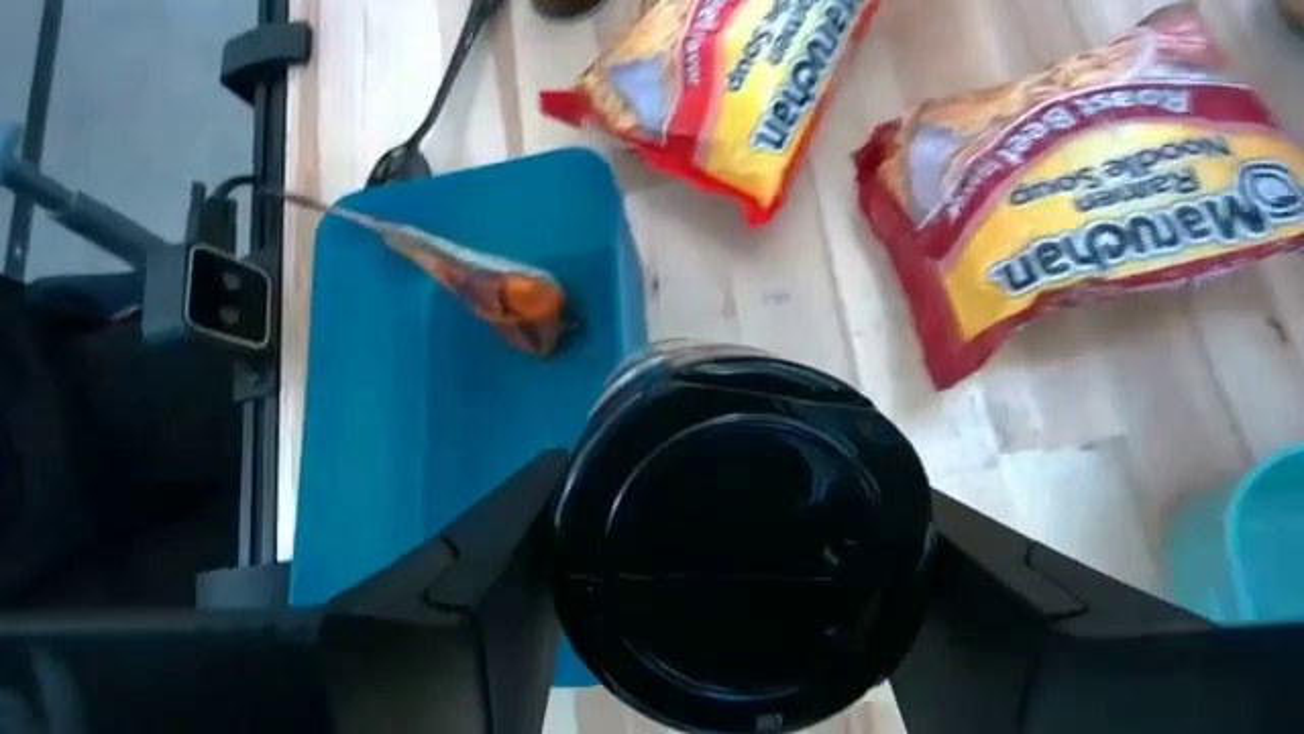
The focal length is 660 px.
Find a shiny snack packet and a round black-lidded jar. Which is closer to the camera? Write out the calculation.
Shiny snack packet: pixel (1080, 184), depth ≈ 21.0 cm
Round black-lidded jar: pixel (744, 520), depth ≈ 7.2 cm
Compare the depths: 7.2 < 21.0
Closer: round black-lidded jar
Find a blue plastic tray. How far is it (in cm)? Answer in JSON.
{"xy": [437, 406], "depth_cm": 30.8}
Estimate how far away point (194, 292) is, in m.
0.296
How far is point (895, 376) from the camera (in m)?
0.264
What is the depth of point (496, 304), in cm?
26.3
